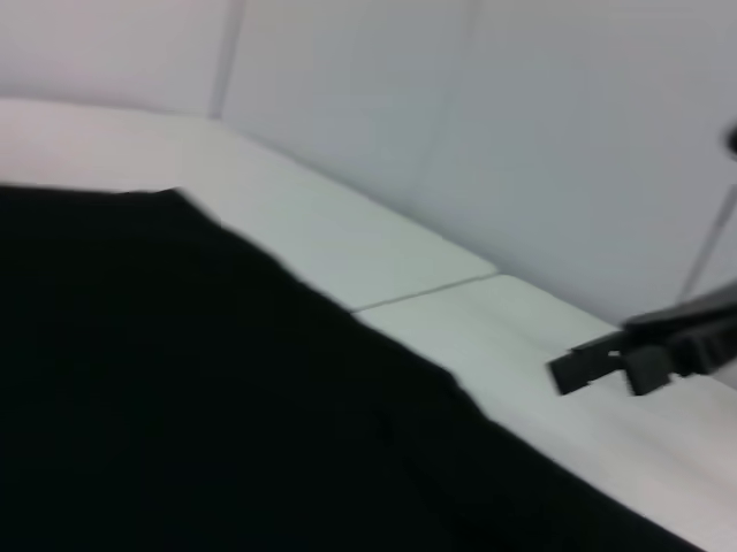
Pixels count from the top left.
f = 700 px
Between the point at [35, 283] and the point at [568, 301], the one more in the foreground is the point at [35, 283].
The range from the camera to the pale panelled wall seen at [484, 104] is 94.0 centimeters.
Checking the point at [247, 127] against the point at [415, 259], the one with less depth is the point at [415, 259].
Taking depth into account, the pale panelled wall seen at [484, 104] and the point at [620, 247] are 25.9 centimeters apart.
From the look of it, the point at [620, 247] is 87.1 centimeters from the camera.
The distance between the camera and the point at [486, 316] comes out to 75.1 centimeters.
